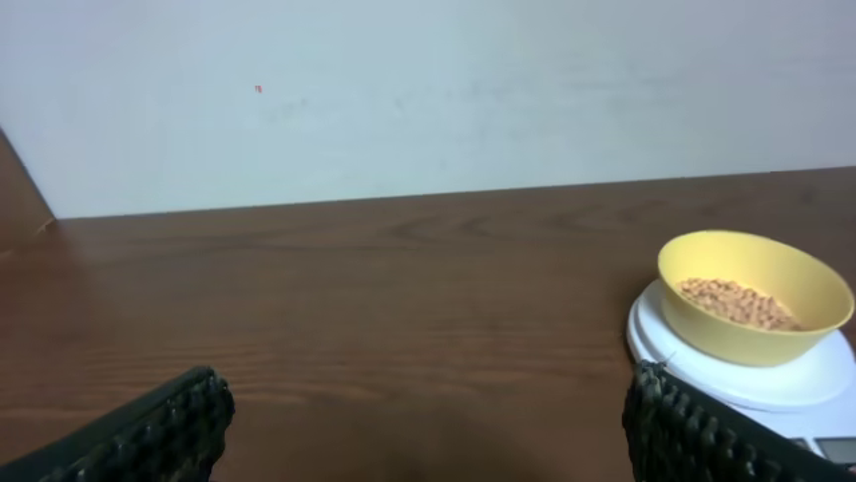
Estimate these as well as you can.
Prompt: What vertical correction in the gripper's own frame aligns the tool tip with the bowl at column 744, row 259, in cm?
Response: 9.6 down

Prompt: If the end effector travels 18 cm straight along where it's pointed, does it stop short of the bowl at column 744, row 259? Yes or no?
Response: yes

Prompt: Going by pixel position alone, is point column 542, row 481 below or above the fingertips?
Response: below

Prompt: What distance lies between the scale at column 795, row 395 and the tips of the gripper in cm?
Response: 31.2

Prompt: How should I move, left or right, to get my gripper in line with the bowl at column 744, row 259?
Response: right

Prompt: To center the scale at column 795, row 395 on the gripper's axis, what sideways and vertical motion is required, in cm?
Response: 24.0 right, 14.3 down

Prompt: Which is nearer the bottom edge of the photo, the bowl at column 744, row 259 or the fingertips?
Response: the fingertips

